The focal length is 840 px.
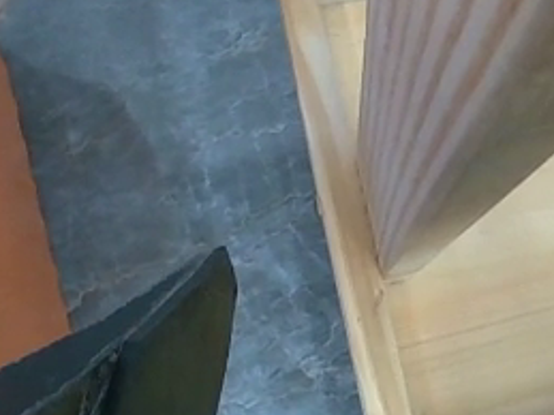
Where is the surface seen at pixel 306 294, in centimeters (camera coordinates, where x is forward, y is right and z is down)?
(35.9, 1.4, 3.6)

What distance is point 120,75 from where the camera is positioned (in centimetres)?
37.9

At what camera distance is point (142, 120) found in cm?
37.5

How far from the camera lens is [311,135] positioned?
0.313 metres

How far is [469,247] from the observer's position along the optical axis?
1.154ft

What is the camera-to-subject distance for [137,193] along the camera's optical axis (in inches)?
14.60

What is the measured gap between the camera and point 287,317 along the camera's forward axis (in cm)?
35.8

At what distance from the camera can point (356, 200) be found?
306 mm

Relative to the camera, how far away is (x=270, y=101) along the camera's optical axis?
1.219ft

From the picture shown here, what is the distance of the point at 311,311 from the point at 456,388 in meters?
0.068

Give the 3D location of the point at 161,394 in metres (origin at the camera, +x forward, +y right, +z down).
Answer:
(0.114, -0.015, 0.024)

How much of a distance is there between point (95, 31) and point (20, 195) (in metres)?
0.098

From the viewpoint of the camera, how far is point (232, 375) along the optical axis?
0.357m

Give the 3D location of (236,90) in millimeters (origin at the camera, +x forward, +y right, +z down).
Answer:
(374, -17, -51)

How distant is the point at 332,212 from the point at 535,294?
104 mm
